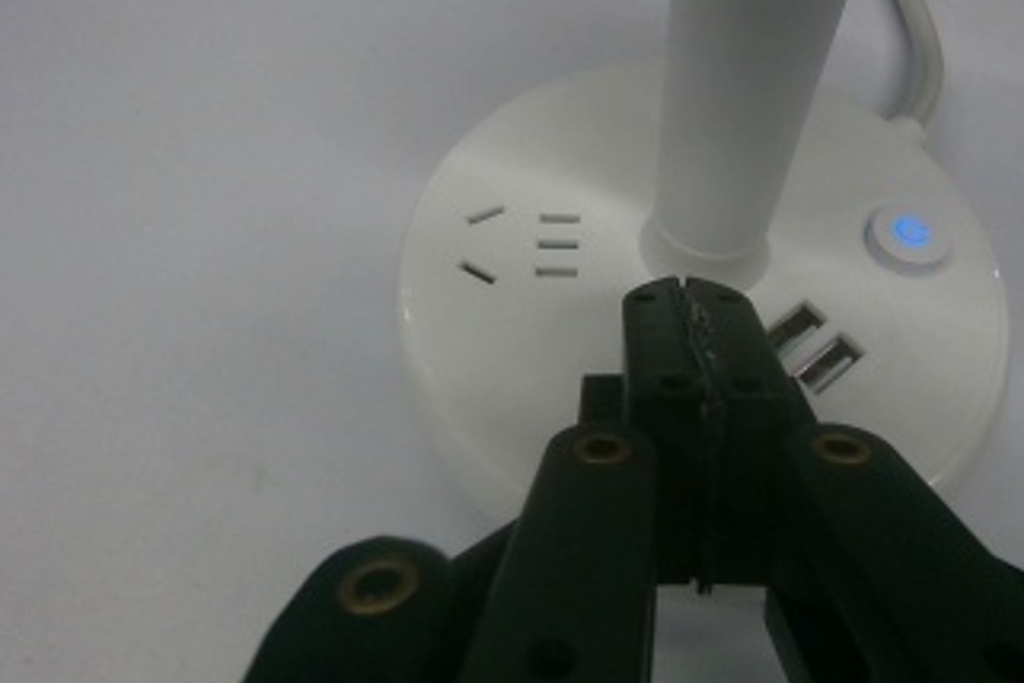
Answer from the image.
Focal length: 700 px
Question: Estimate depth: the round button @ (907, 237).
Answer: 13.4 cm or so.

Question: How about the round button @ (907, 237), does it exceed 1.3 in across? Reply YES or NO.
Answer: NO

